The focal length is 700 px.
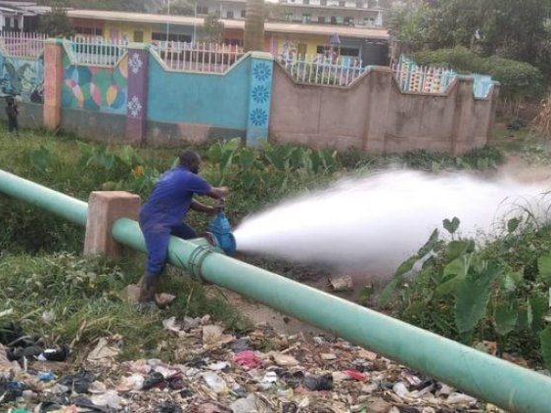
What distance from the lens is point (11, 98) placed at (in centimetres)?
1603

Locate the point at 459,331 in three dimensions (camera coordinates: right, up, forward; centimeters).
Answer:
(140, -95, 525)

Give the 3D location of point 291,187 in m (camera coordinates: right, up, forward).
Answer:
(0.23, 0.28, 10.09)

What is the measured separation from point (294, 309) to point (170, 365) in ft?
3.04

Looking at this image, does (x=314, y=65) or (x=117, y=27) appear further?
(x=117, y=27)

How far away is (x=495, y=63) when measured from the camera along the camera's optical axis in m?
24.3

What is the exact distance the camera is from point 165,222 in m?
5.79

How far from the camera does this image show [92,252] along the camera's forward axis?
6525mm

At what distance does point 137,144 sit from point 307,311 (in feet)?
36.7

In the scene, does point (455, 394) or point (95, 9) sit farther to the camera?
point (95, 9)

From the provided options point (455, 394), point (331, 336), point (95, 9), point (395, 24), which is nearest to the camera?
point (455, 394)

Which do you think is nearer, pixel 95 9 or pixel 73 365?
pixel 73 365

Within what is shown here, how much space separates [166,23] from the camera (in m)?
36.6

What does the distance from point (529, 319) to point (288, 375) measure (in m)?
1.93

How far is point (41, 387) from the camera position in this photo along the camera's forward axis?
4212mm

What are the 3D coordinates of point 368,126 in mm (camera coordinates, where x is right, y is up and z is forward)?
(2007, 1722, 14979)

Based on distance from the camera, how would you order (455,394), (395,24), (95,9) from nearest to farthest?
(455,394)
(395,24)
(95,9)

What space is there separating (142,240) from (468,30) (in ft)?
82.6

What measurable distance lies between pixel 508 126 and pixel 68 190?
16.6 m

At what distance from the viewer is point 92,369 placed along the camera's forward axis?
4.56 meters

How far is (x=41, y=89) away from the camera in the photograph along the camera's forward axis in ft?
54.3

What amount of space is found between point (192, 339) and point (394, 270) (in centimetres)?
353

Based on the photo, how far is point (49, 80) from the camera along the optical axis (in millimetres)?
15992
